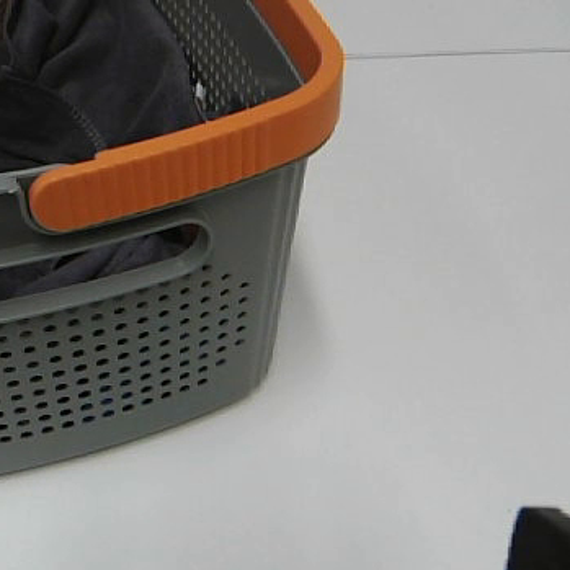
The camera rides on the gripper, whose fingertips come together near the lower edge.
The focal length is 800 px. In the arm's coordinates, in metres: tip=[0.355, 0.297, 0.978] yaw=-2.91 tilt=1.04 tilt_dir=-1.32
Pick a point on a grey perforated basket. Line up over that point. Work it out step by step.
Grey perforated basket: pixel (75, 376)
Going straight down, the gripper lands: below the picture
Error right in the picture ≈ -0.051 m
Error up in the picture ≈ 0.173 m
Picture right, in the arm's axes = (cos(yaw), sin(yaw)) = (cos(-2.91), sin(-2.91)) = (-0.973, -0.230)
Picture up, in the arm's axes = (-sin(yaw), cos(yaw)) = (0.230, -0.973)
Move = error right × picture right + error up × picture up = -0.051 × (-0.973, -0.230) + 0.173 × (0.230, -0.973) = (0.089, -0.157) m
Target = tip + move = (0.355, 0.297) + (0.089, -0.157) = (0.444, 0.140) m
Length of the move = √(0.089² + (-0.157)²) = 0.180 m
Lined up to begin with (within 0.02 m)? 0.180 ≥ 0.02, so no
